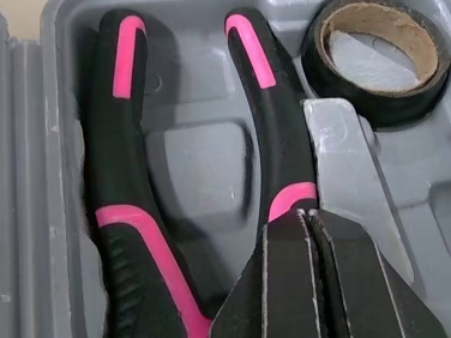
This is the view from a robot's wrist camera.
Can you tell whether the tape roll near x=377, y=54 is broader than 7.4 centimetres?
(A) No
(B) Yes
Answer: A
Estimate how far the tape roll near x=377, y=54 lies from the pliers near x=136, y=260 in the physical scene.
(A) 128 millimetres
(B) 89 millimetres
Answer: B
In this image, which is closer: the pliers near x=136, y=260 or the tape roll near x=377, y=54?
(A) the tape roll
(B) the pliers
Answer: B
